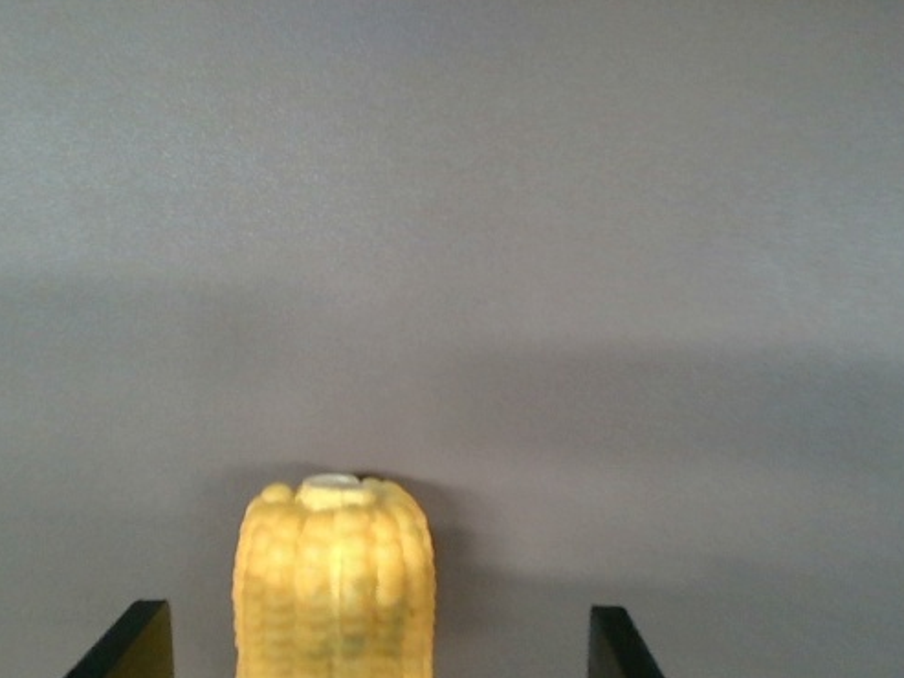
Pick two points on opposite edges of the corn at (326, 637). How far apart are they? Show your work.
Physical size ~ 4.7 cm
Edge pixels: (235, 637), (431, 637)
Size in pixels = 431 - 235 = 196 px
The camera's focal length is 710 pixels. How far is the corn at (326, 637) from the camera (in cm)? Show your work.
Distance = focal length * physical size / size in pixels = 710 * 4.7 / 196 = 17.0 cm
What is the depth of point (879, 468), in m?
0.196
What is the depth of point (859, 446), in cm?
19.6
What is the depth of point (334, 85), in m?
0.192
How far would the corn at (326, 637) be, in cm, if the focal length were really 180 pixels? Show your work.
Distance = focal length * physical size / size in pixels = 180 * 4.7 / 196 = 4.3 cm
